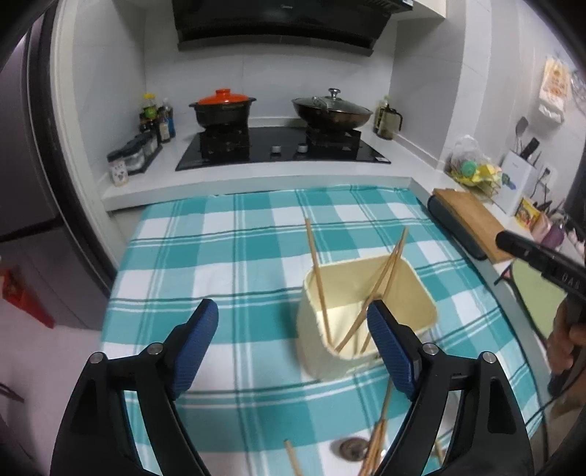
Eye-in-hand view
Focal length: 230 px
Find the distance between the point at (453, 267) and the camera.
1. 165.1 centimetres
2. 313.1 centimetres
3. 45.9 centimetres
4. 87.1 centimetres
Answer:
3. 45.9 centimetres
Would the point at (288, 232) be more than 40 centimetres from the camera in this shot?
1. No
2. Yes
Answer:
2. Yes
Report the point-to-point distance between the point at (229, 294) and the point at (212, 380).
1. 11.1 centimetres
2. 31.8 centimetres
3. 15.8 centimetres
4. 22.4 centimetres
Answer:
3. 15.8 centimetres
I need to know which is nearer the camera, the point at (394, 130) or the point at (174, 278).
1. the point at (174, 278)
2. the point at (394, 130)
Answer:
1. the point at (174, 278)
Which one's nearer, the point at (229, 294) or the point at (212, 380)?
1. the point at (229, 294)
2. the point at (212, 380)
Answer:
2. the point at (212, 380)
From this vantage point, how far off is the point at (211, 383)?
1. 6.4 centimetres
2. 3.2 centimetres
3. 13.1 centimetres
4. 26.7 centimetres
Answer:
4. 26.7 centimetres
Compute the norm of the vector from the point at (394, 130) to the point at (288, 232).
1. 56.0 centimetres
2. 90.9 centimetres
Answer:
2. 90.9 centimetres
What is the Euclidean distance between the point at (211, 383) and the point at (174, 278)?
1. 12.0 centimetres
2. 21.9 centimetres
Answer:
2. 21.9 centimetres
